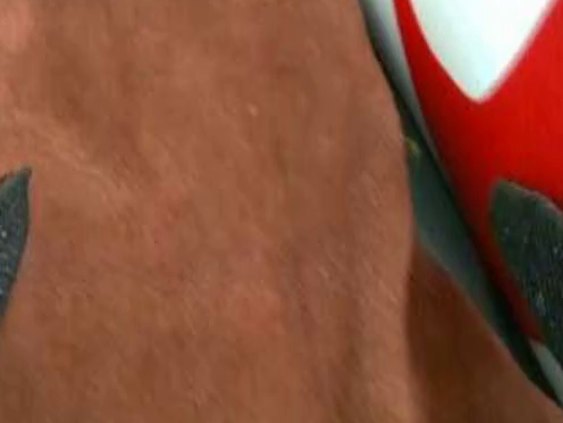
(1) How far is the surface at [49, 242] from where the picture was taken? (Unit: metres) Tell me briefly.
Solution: The depth at the surface at [49, 242] is 0.120 m.
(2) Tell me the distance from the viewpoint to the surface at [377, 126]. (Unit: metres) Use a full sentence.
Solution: Relative to the camera, the surface at [377, 126] sits at a depth of 0.138 m.
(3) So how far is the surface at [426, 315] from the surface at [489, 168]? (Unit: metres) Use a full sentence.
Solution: The straight-line distance between the surface at [426, 315] and the surface at [489, 168] is 0.033 m.
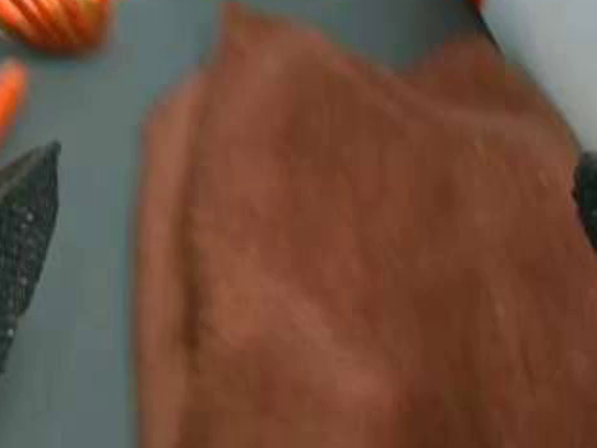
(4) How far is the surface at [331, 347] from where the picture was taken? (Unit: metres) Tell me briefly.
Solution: The depth at the surface at [331, 347] is 0.179 m.
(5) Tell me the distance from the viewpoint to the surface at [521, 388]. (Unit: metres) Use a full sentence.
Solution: Relative to the camera, the surface at [521, 388] sits at a depth of 0.187 m.
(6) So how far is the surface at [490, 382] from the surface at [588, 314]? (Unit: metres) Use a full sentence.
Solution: The straight-line distance between the surface at [490, 382] and the surface at [588, 314] is 0.036 m.
